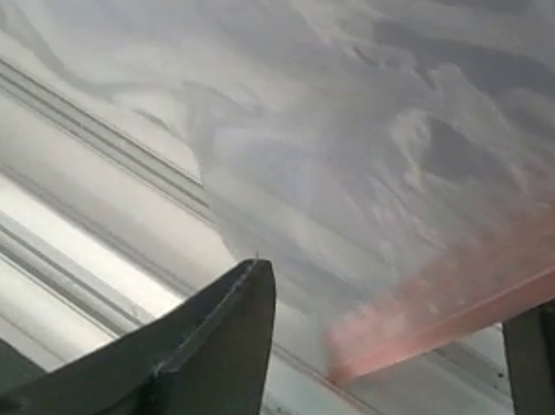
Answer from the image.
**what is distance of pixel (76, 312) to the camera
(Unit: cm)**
Pixel (76, 312) sits about 19.6 cm away.

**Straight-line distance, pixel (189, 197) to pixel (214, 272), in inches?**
roughly 0.8 in

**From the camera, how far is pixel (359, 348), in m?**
Roughly 0.169 m.

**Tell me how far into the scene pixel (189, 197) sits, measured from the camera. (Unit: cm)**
Around 19.6 cm.

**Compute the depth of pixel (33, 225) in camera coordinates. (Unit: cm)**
It's 20.4 cm away.

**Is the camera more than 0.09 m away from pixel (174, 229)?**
Yes

